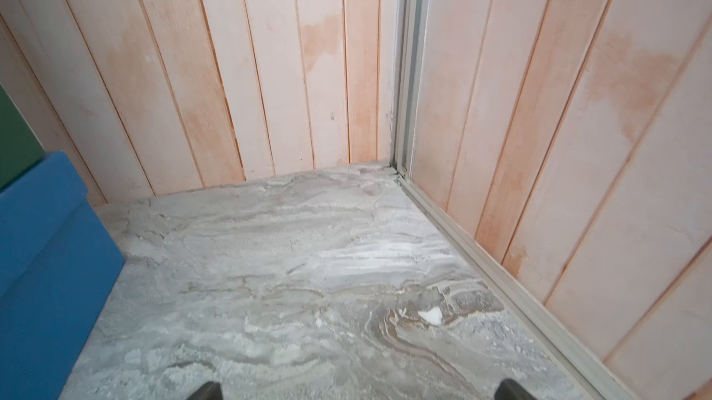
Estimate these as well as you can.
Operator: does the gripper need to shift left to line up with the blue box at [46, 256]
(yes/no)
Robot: Yes
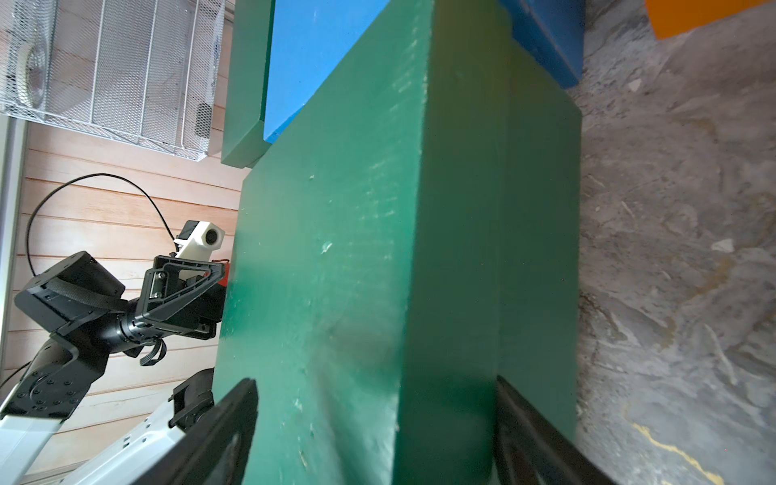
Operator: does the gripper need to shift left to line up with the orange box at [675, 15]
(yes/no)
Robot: No
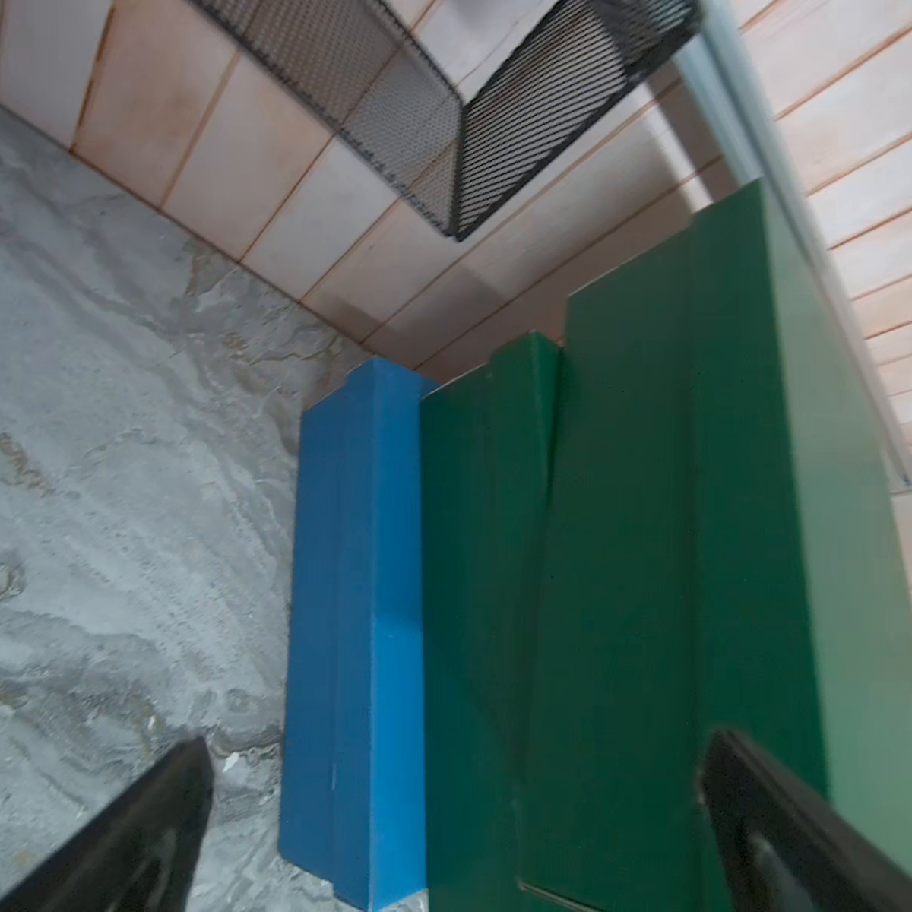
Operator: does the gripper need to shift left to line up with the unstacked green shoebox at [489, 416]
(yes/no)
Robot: No
